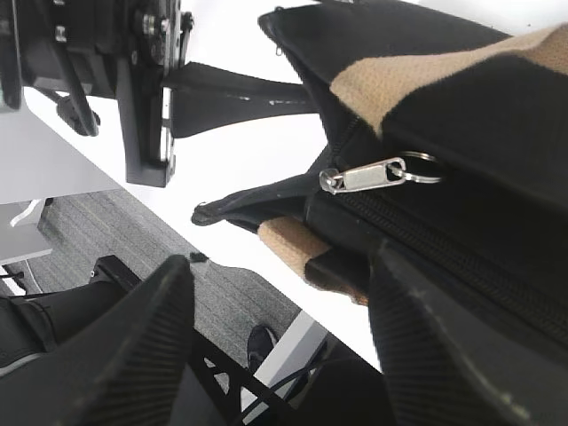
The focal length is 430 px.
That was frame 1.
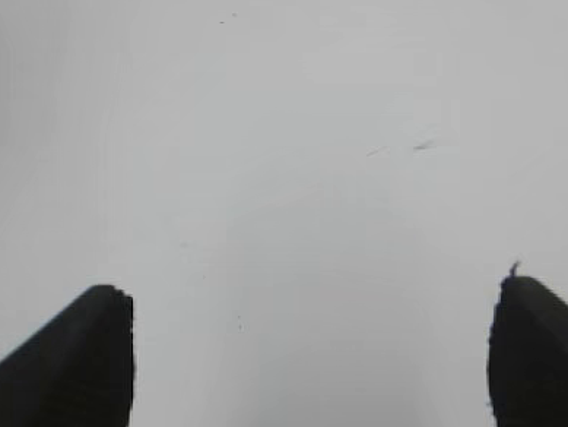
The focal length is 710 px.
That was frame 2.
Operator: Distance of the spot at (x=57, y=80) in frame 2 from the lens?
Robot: 422 mm.
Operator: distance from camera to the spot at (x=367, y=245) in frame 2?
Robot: 372 mm.
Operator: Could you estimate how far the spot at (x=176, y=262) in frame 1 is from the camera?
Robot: 109 mm.
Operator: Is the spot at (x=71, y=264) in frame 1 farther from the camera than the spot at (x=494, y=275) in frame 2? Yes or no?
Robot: Yes.
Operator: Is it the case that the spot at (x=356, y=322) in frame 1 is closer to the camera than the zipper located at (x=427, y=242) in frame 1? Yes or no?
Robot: No.
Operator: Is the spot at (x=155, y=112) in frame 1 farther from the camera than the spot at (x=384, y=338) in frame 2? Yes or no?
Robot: No.
